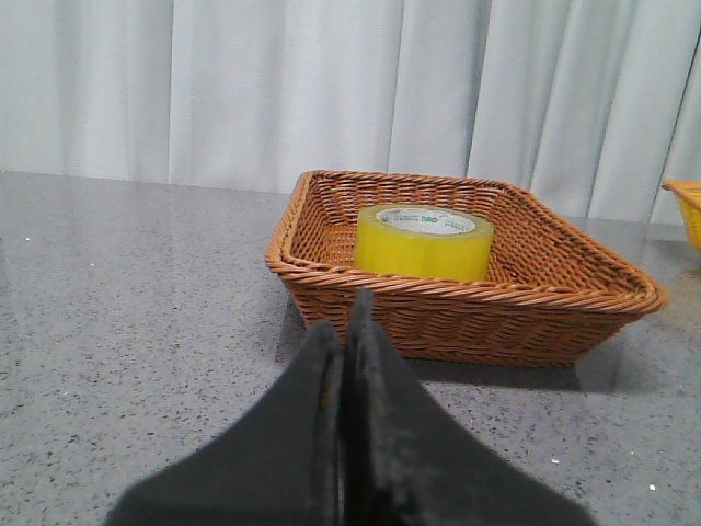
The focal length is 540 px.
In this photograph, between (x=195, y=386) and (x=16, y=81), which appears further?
(x=16, y=81)

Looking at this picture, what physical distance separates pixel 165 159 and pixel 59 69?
0.18 metres

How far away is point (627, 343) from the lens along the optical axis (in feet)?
1.31

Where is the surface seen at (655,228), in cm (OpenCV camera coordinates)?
(43.3, -1.5, 77.1)

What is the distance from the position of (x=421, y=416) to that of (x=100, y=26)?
786 millimetres

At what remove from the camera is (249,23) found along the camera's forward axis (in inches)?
28.13

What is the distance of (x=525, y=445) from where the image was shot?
276 millimetres

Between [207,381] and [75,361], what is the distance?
8.1cm

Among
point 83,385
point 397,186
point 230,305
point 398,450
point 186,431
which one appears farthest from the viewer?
point 397,186

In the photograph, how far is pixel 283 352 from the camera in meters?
0.35

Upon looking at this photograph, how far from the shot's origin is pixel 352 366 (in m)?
0.10

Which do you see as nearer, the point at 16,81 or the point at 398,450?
the point at 398,450

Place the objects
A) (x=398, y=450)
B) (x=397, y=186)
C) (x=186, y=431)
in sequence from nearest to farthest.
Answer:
(x=398, y=450)
(x=186, y=431)
(x=397, y=186)

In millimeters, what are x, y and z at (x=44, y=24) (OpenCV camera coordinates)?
(-405, -282, 714)

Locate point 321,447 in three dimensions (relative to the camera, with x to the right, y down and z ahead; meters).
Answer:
(-0.004, 0.028, 0.072)

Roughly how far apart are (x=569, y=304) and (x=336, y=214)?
1.128 feet

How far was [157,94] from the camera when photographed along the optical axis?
74.2 centimetres

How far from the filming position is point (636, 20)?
0.73 metres

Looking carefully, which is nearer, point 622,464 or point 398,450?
point 398,450

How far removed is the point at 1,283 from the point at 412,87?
0.54 meters

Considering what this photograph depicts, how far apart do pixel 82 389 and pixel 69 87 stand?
0.59m

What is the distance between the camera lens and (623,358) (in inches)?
14.84

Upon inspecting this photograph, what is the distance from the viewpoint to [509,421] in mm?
295
